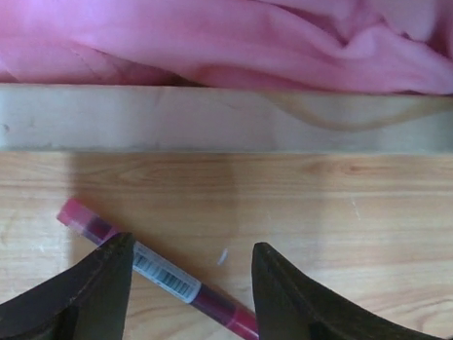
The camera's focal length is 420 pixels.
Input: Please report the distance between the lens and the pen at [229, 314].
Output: 16.1 cm
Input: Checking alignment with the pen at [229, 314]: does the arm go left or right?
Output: right
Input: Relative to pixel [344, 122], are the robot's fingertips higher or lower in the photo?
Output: lower
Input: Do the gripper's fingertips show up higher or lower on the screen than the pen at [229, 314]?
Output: higher
